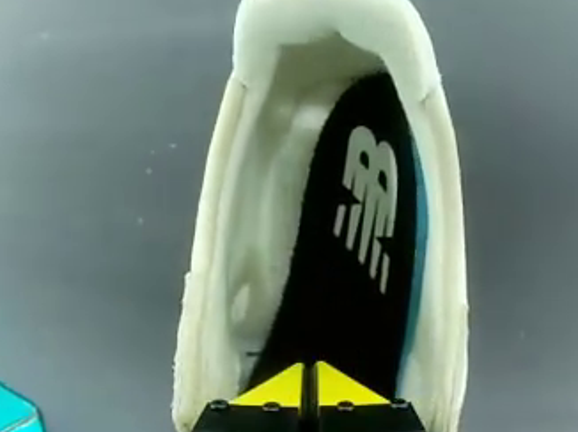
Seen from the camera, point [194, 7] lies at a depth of 19.8 centimetres.
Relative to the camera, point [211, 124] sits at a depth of 19.3 centimetres.
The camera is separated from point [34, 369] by 21.0 centimetres.
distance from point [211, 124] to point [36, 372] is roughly 21.7 centimetres
